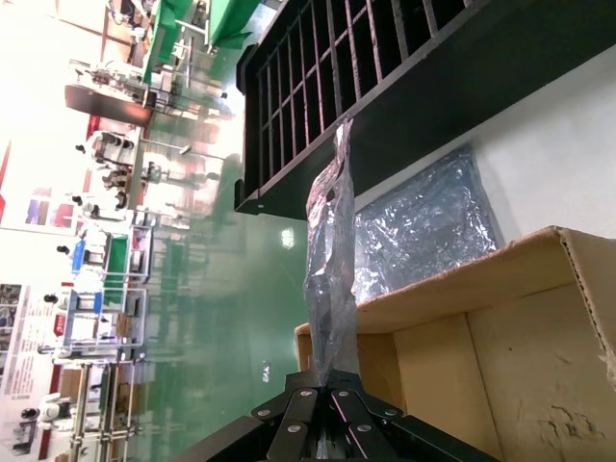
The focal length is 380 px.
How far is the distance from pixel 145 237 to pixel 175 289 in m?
2.020

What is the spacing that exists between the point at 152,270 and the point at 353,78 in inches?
250.22

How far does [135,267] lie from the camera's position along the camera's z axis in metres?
6.325

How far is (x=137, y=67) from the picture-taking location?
6.410 m

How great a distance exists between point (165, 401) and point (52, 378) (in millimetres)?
2776

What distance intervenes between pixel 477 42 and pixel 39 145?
803.0 cm

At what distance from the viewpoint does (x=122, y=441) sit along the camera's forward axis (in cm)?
555.9

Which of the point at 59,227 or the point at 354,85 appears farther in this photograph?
the point at 59,227

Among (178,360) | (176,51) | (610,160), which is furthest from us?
(176,51)

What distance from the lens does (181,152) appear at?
18.287ft

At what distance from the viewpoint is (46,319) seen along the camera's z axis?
618.3 centimetres

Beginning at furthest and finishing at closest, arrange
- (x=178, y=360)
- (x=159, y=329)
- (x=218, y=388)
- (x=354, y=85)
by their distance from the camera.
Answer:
(x=159, y=329) → (x=178, y=360) → (x=218, y=388) → (x=354, y=85)

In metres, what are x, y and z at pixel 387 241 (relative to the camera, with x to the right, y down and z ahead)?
(0.119, 0.017, 0.548)

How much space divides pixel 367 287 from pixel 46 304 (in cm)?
726.4

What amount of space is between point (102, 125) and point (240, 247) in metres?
5.419

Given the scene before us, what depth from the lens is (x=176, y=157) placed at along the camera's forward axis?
585.5cm

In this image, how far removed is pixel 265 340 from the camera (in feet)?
8.804

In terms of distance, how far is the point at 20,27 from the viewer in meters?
6.565

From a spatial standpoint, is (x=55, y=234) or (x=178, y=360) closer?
(x=178, y=360)

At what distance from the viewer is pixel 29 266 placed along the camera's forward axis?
6.239 m

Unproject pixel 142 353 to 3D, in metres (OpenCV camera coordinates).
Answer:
(-2.597, 1.990, 5.995)

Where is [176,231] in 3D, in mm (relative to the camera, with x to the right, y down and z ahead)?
(-1808, 32, 5296)
